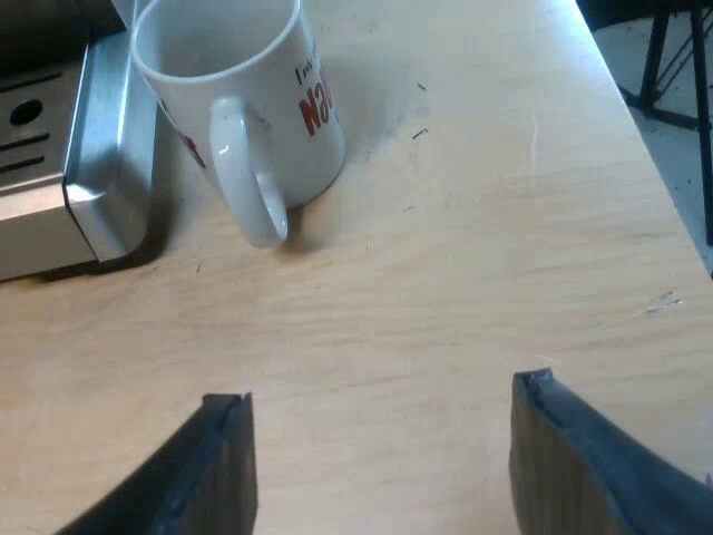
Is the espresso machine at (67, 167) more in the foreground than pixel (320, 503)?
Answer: Nope
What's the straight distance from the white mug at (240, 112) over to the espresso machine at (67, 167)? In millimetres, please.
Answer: 101 mm
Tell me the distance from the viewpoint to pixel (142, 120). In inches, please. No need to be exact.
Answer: 15 in
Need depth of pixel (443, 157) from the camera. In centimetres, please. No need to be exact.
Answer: 37 cm
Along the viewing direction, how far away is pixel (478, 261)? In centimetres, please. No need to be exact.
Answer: 33 cm
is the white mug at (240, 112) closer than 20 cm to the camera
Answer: Nope
